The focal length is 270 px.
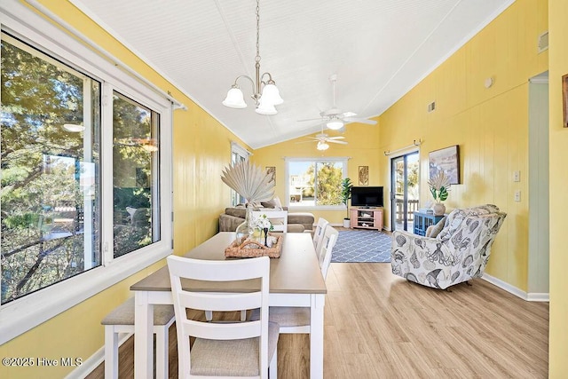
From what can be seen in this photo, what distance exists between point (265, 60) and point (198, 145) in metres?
1.56

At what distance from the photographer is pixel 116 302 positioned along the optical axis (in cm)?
207

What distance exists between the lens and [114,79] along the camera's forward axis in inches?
81.7

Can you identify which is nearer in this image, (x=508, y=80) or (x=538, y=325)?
(x=538, y=325)

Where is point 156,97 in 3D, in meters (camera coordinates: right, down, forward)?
(-1.26, -0.92, 2.66)

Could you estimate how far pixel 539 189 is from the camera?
9.70 ft

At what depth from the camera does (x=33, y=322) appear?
1399mm

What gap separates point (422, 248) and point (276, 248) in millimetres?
2156

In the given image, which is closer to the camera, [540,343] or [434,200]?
[540,343]

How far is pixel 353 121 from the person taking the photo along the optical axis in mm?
4730

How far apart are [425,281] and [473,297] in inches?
19.3

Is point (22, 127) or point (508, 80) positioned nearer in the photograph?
point (22, 127)

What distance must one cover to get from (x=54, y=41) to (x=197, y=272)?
160 cm

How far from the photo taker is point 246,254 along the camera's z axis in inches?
71.2

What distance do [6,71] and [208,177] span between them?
9.86ft

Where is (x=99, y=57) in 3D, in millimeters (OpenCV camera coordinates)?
(-1289, -925, 1878)

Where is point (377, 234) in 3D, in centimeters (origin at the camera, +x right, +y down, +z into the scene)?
(244, 118, 699)

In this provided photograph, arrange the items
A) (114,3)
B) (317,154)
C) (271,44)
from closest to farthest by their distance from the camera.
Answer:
(114,3) < (271,44) < (317,154)

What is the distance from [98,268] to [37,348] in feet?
1.97

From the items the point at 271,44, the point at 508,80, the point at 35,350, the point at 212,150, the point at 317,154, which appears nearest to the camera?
the point at 35,350

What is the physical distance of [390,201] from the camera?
756 centimetres

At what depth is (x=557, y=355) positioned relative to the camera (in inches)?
62.7

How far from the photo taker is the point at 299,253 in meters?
1.92
